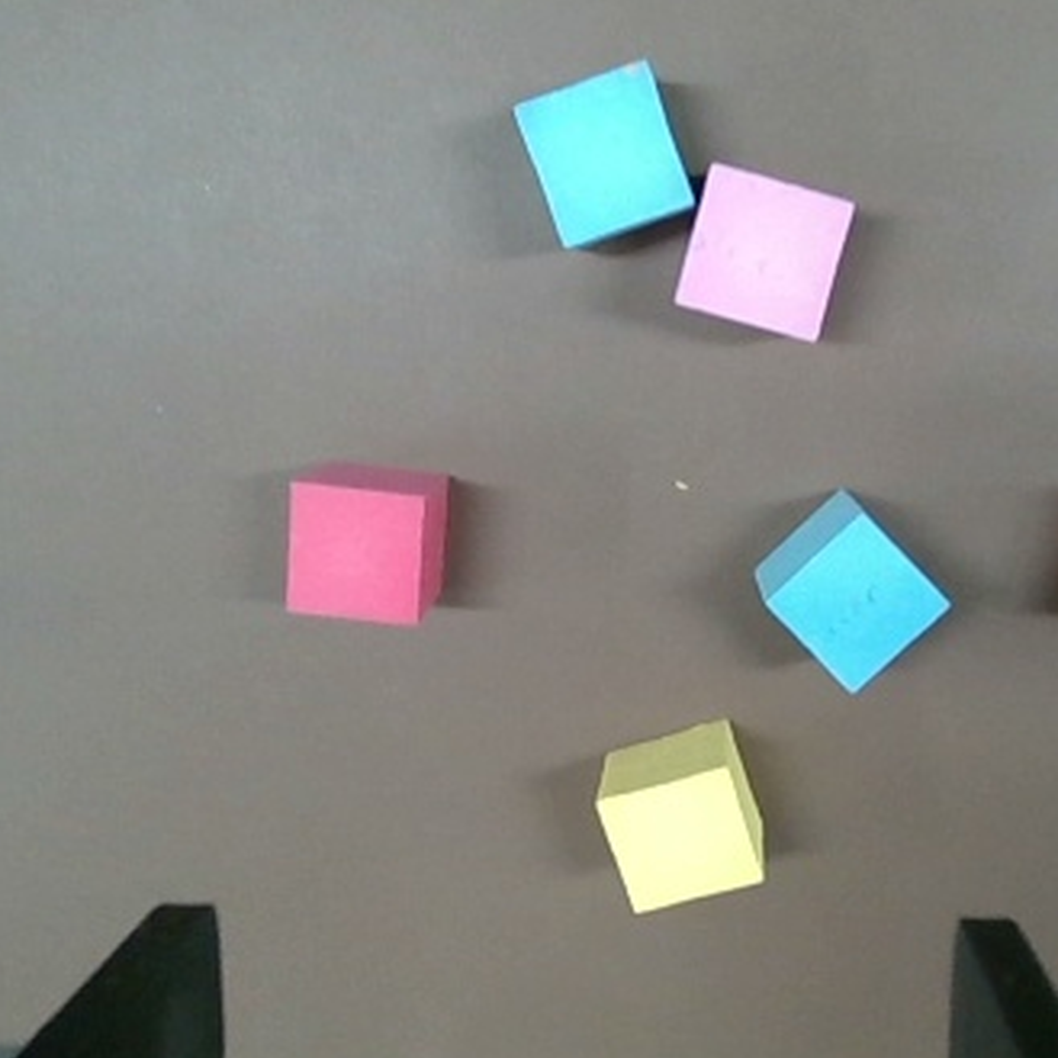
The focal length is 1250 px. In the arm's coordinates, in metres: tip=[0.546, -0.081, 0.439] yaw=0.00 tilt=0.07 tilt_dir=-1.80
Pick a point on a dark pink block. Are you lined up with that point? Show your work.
Dark pink block: at (368, 548)
Going straight down, the gripper lands at: (659, 499)
Error right in the picture: about -0.126 m
Error up in the picture: about -0.010 m
Picture right, in the arm's axes = (cos(yaw), sin(yaw)) = (cos(0.00), sin(0.00)) = (1.000, 0.000)
Picture up, in the arm's axes = (-sin(yaw), cos(yaw)) = (0.000, 1.000)
Move = error right * picture right + error up * picture up = -0.126 * (1.000, 0.000) + (-0.010) * (0.000, 1.000) = (-0.126, -0.010) m
New position = tip + move = (0.546, -0.081) + (-0.126, -0.010) = (0.420, -0.091) m
Distance to move = sqrt((-0.126)^2 + (-0.010)^2) = 0.126 m
Lined up (within 0.02 m)? 0.126 >= 0.02, so no
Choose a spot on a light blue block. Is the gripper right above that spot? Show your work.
Light blue block: at (602, 146)
Going straight down, the gripper lands at: (659, 499)
Error right in the picture: about -0.018 m
Error up in the picture: about 0.157 m
Picture right, in the arm's axes = (cos(yaw), sin(yaw)) = (cos(0.00), sin(0.00)) = (1.000, 0.000)
Picture up, in the arm's axes = (-sin(yaw), cos(yaw)) = (0.000, 1.000)
Move = error right * picture right + error up * picture up = -0.018 * (1.000, 0.000) + 0.157 * (0.000, 1.000) = (-0.018, 0.157) m
New position = tip + move = (0.546, -0.081) + (-0.018, 0.157) = (0.528, 0.076) m
Distance to move = sqrt((-0.018)^2 + 0.157^2) = 0.158 m
Lined up (within 0.02 m)? 0.158 >= 0.02, so no
